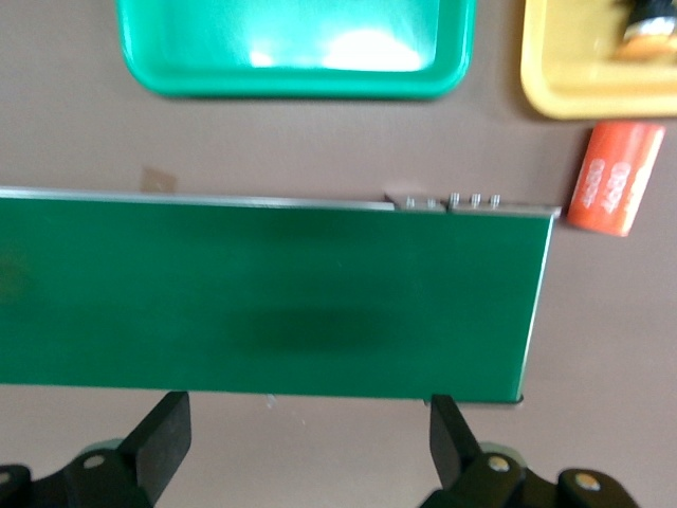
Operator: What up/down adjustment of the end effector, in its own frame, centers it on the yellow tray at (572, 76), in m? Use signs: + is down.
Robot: -0.181
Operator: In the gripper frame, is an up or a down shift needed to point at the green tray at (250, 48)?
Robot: up
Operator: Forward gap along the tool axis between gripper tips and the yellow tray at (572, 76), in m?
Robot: 0.175
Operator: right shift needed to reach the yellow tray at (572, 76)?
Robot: Yes
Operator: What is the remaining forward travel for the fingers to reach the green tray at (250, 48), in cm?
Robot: 17.3
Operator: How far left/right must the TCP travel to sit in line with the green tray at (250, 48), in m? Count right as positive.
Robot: -0.057
